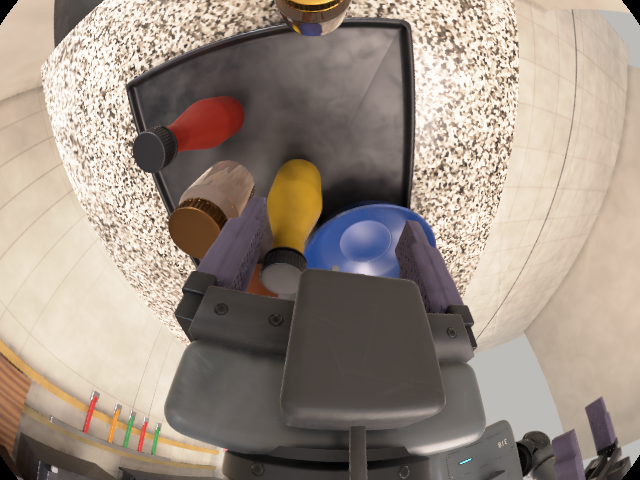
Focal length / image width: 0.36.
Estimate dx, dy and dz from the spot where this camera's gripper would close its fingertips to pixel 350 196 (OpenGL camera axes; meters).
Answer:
(0.028, 0.045, -0.132)

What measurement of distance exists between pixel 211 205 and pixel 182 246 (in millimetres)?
52

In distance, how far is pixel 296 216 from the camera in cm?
17.3

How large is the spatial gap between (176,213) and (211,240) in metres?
0.04

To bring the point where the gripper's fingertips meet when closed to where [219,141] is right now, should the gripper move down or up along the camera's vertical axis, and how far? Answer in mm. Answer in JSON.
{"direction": "up", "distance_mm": 77}

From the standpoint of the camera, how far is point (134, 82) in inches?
6.68

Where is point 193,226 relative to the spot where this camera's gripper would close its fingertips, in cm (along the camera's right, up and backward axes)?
(-12.0, 0.2, -2.4)

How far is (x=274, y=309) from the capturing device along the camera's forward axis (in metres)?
0.07

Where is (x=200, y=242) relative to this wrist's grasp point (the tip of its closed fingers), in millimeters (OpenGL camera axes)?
(-119, -12, -35)

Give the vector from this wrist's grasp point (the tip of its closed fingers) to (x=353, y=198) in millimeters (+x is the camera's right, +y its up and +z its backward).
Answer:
(33, 43, -134)

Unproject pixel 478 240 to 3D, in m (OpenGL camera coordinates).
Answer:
(0.285, -0.001, -0.351)

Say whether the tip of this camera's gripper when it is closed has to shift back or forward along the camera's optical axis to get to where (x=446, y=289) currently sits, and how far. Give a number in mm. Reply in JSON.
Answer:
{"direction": "back", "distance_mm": 58}

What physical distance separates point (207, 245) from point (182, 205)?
4.3cm

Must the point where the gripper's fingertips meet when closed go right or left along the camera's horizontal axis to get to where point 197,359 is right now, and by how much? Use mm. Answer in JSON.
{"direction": "left", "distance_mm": 43}

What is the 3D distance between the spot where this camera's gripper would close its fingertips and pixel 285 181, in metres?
0.07

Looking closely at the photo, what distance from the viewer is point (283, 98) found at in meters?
0.21

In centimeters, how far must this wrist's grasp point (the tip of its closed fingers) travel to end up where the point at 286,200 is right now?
4.9

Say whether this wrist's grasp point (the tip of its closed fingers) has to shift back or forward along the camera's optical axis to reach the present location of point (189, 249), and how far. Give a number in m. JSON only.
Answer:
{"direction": "forward", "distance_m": 0.039}

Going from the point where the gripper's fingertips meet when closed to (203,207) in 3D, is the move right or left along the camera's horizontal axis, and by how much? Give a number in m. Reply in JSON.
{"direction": "left", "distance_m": 0.108}

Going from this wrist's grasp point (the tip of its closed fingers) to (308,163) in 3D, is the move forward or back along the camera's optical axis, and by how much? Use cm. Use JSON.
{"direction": "forward", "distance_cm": 8.7}
